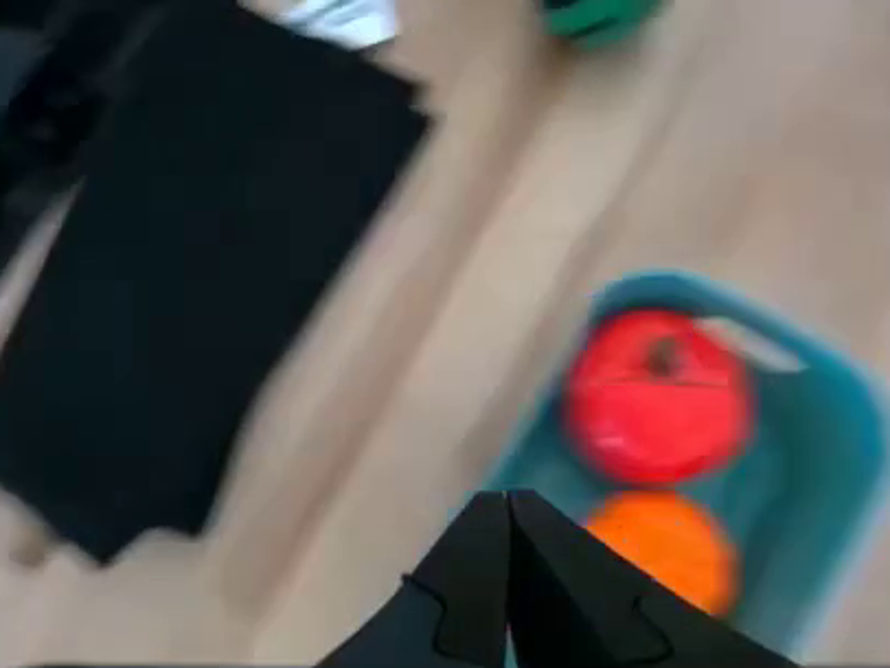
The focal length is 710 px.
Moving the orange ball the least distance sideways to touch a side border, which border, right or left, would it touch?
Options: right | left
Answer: right
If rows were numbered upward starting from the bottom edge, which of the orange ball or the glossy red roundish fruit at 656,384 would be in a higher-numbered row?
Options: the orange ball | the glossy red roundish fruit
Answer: the glossy red roundish fruit
